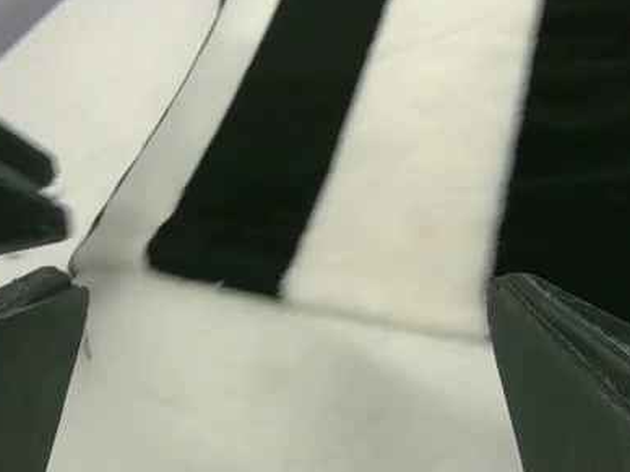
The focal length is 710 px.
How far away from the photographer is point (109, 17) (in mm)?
596

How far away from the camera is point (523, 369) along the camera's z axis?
135 mm

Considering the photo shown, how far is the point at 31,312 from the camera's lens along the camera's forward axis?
0.407 ft

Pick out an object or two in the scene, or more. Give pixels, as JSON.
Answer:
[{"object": "pillowcase", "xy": [572, 55]}, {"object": "pillow", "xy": [442, 102]}]

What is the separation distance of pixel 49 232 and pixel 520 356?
15.8 cm

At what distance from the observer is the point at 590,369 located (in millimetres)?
105

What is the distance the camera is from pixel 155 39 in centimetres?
57.1

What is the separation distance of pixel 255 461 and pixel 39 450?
0.266m

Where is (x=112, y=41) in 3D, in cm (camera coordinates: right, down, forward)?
(-17.2, -16.5, 58.0)

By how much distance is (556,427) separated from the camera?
0.119m

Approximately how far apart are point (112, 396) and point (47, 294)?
0.303 metres

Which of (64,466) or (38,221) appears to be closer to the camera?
(38,221)

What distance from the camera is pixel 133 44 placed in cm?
57.3

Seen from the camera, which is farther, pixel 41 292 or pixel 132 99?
pixel 132 99

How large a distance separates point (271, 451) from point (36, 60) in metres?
0.402

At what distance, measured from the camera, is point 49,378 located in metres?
0.133

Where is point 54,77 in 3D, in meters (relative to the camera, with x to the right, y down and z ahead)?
(-0.219, -0.133, 0.572)
